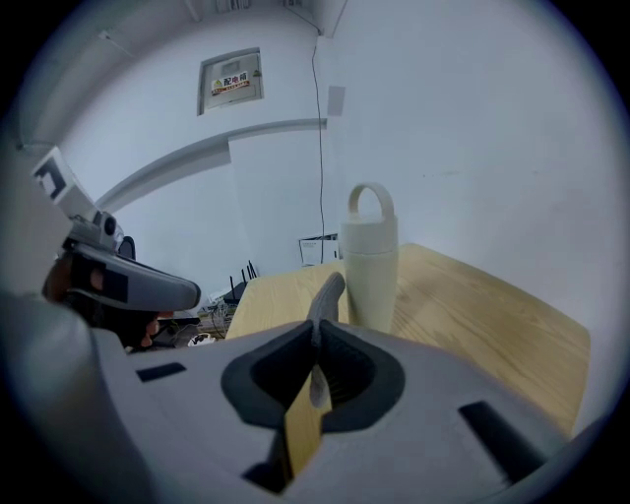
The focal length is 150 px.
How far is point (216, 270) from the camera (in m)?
1.094
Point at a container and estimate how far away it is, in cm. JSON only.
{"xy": [369, 265], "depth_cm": 13.4}
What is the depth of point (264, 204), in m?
0.944
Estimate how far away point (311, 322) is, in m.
0.097
